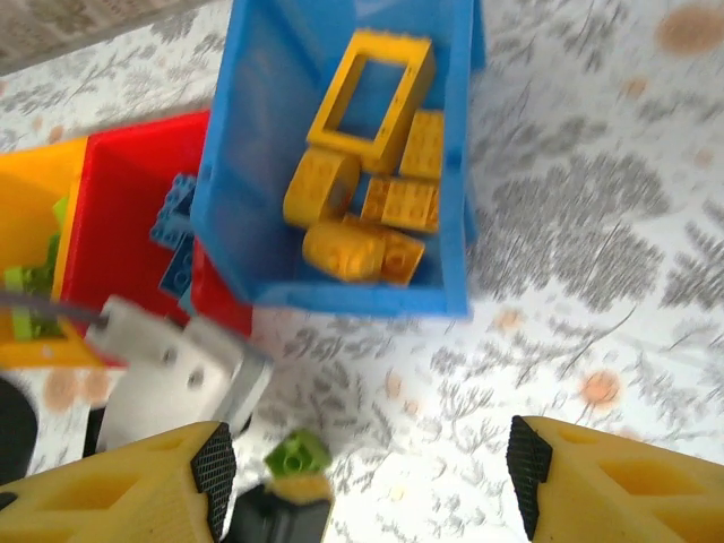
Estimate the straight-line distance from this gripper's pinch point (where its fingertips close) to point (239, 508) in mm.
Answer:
135

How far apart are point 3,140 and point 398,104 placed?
1.581ft

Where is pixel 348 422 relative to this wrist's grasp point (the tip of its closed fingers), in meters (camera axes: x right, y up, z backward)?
(-0.013, -0.070, -0.215)

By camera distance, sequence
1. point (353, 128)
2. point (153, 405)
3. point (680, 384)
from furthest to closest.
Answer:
point (353, 128), point (680, 384), point (153, 405)

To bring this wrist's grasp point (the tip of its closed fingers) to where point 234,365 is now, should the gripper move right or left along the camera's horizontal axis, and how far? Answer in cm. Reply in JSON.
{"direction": "left", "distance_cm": 5.5}

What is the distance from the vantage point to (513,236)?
11.93 inches

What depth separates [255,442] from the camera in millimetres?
325

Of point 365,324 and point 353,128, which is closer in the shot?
point 365,324

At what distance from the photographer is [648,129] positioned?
29.2 centimetres

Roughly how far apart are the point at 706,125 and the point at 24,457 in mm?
380

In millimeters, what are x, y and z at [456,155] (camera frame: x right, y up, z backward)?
(43, 55, -209)

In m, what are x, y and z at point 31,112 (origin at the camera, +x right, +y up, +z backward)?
(-0.384, 0.182, -0.502)

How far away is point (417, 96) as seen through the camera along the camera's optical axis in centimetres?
32.9

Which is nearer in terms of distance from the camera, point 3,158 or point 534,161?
point 534,161

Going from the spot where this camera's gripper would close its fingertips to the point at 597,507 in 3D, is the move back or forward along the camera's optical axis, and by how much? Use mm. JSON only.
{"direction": "back", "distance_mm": 33}

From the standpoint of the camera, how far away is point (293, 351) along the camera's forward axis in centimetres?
33.3

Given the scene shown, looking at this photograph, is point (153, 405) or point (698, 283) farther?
point (698, 283)

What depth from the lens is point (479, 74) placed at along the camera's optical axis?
34.0 cm

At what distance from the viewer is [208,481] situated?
81mm

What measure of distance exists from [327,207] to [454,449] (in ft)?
0.600

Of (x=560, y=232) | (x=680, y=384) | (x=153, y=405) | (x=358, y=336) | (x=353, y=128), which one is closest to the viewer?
(x=153, y=405)

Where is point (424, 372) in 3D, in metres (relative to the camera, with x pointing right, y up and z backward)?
(0.040, -0.069, -0.300)

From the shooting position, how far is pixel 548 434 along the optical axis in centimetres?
7.9

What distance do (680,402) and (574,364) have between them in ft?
0.193

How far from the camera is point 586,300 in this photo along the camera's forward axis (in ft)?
0.918

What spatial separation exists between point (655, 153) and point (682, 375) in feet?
0.466

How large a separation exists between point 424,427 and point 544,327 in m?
0.102
